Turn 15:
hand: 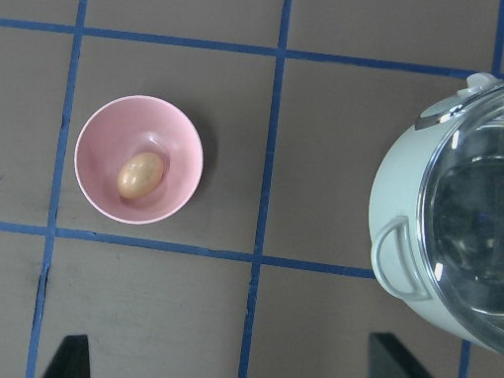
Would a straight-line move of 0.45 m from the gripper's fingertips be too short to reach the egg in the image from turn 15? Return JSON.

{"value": false}

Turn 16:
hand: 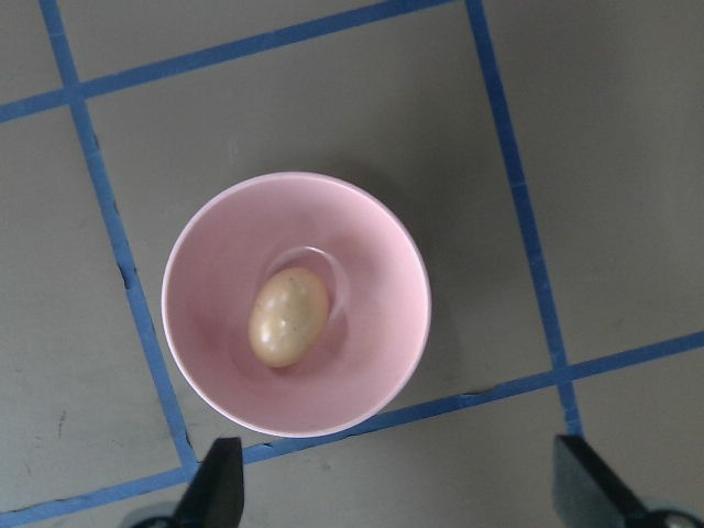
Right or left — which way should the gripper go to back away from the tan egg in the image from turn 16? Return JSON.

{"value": "right"}

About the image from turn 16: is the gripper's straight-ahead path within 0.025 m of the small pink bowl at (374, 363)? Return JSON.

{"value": true}

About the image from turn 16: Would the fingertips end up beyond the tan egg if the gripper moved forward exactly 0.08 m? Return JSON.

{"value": false}

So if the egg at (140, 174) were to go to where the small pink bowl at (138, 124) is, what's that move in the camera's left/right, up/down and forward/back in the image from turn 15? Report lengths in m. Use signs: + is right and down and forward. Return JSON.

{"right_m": -0.004, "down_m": -0.057, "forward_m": 0.012}

